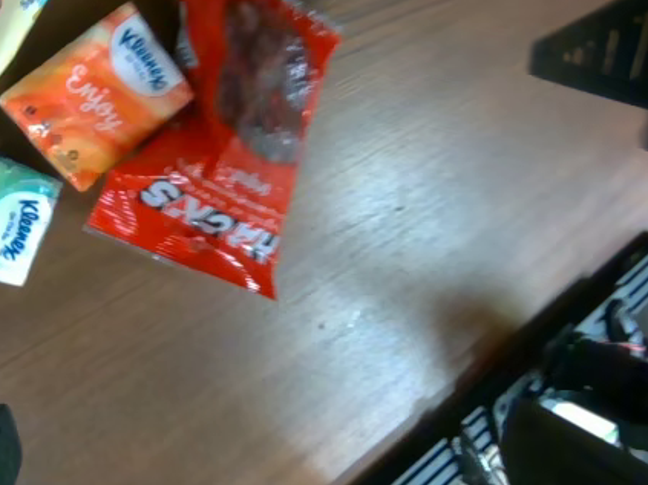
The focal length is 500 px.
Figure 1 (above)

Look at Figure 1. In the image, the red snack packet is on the left.
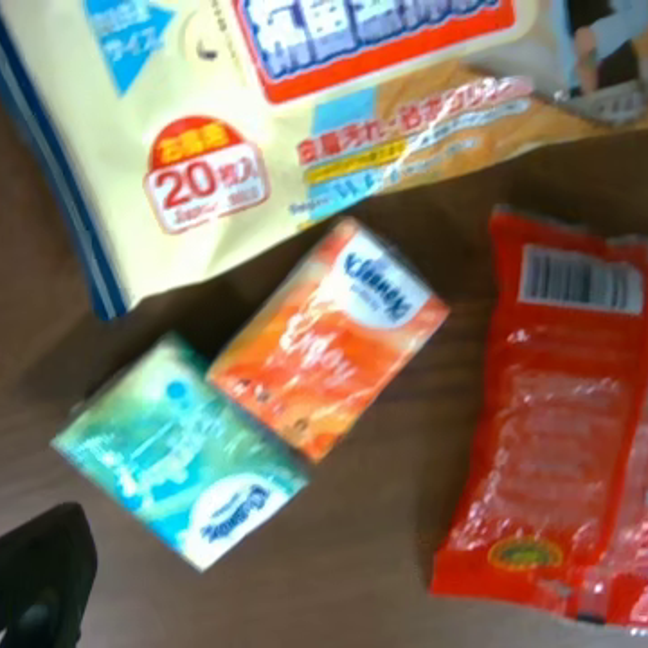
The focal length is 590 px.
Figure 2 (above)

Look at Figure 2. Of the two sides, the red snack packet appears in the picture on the right.
